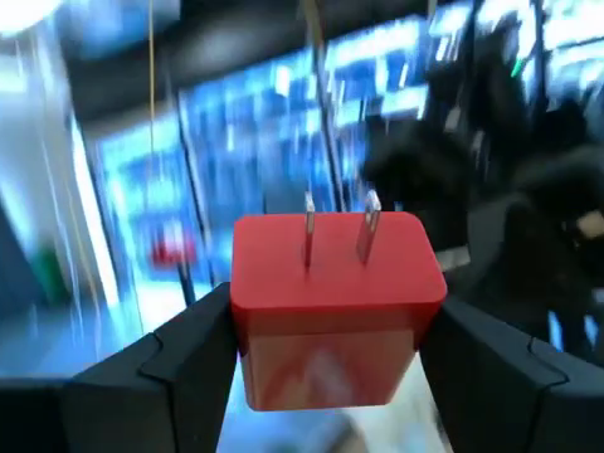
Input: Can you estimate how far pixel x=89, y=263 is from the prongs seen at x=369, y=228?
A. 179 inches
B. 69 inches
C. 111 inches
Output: A.
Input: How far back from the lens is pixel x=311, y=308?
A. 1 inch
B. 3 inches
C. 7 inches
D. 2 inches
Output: B.
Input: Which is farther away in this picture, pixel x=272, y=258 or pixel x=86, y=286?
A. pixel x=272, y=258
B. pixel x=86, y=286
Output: B.
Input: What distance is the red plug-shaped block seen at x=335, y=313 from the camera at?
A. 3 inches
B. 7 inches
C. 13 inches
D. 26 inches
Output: A.
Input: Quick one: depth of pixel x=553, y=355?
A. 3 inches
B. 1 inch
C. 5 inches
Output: A.
